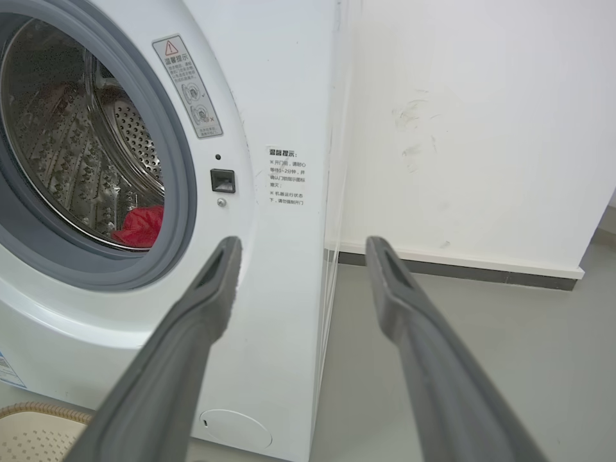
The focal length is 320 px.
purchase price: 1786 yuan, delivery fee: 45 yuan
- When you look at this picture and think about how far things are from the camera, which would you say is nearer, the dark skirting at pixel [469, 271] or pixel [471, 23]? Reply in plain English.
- Between the dark skirting at pixel [469, 271] and pixel [471, 23], the lens is nearest to pixel [471, 23].
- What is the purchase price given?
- 1786 yuan
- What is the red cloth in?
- The washing machine's drum.
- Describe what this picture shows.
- A gripper's two grey fingers reach toward a white front-loading washing machine with its drum open and something red inside, beside a white wall and a grey floor.
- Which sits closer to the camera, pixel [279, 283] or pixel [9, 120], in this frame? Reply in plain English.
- Of pixel [9, 120] and pixel [279, 283], the one nearer the lens is pixel [279, 283].
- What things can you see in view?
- A white washing machine, a red cloth, part of a woven basket, a white wall, a grey floor and two gripper fingers.
